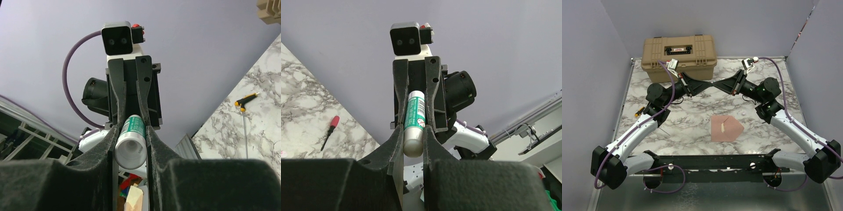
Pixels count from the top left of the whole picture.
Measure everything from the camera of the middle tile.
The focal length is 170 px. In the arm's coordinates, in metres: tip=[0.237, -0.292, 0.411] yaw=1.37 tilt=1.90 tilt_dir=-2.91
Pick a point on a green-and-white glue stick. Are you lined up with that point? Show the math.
Green-and-white glue stick: at (414, 123)
Where the gripper would land, going straight down: (414, 129)
Offset right in the image ~ -0.005 m
Offset up in the image ~ 0.000 m
Image right, in the arm's axes = (cos(yaw), sin(yaw)) = (cos(1.37), sin(1.37)) = (0.199, 0.980)
Image up, in the arm's axes = (-sin(yaw), cos(yaw)) = (-0.980, 0.199)
Move = offset right * image right + offset up * image up = -0.005 * (0.199, 0.980) + 0.000 * (-0.980, 0.199) = (-0.001, -0.005) m
Goal = tip + move = (0.237, -0.292) + (-0.001, -0.005) = (0.236, -0.297) m
Length of the move = sqrt((-0.001)**2 + (-0.005)**2) = 0.005 m
Lined up (within 0.02 m)? 0.005 < 0.02, so yes
